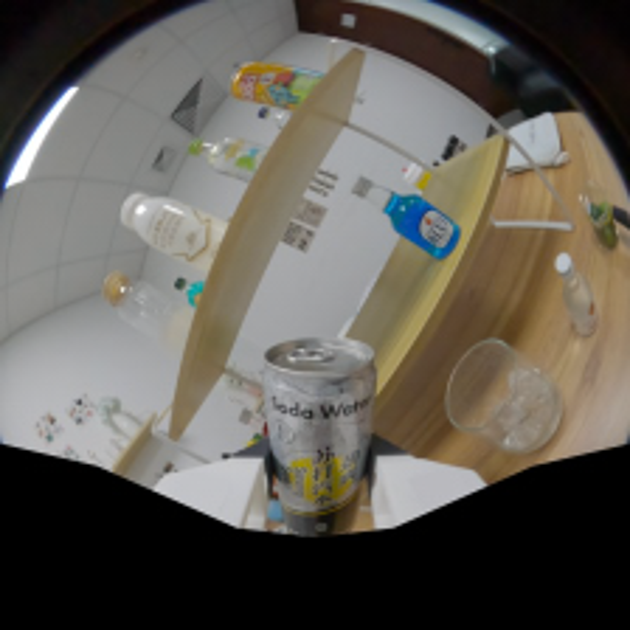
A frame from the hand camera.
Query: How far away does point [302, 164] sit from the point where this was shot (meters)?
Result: approximately 0.222 meters
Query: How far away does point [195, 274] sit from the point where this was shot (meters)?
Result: approximately 2.023 meters
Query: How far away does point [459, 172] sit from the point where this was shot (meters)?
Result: approximately 0.214 meters
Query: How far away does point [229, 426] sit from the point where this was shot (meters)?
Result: approximately 1.198 meters
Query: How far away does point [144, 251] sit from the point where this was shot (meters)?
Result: approximately 1.920 meters
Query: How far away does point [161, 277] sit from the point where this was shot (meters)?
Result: approximately 2.035 meters
